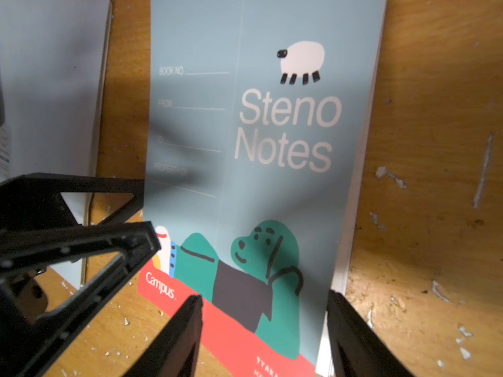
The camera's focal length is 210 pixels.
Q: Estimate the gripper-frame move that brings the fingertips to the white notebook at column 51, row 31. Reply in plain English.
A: Using the gripper's own axes, the move from the fingertips to the white notebook at column 51, row 31 is 0.199 m to the left, 0.118 m up and 0.180 m forward.
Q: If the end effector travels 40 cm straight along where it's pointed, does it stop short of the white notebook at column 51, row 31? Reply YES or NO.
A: NO.
